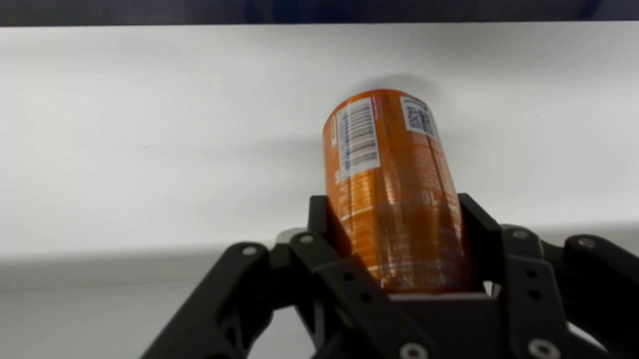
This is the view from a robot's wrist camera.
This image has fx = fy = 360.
<question>What distance is the barcoded orange can @ (392, 192) from the camera at? [metres] Answer in a sentence.</question>
<answer>The distance from the camera to the barcoded orange can @ (392, 192) is 0.13 m.</answer>
<question>Depth reading at the point at (224, 56)? [metres] Answer in a sentence.</question>
<answer>The distance from the camera to the point at (224, 56) is 0.21 m.</answer>
<question>Given the point at (142, 205) and the point at (82, 282), return the one farther from the camera. Answer in a sentence.</question>
<answer>Between the point at (142, 205) and the point at (82, 282), the more distant from the lens is the point at (82, 282).</answer>
<question>Estimate the distance from the camera to the point at (185, 27). [metres] Answer in a sentence.</question>
<answer>The range from the camera to the point at (185, 27) is 0.20 m.</answer>
